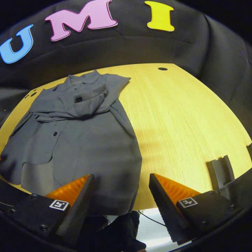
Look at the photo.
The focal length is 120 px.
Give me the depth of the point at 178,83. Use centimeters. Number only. 40.1
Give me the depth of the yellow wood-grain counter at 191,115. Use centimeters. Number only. 27.3
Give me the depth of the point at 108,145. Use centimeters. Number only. 23.1
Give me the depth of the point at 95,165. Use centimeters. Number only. 20.1
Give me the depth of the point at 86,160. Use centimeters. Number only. 21.0
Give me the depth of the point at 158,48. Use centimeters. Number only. 50.4
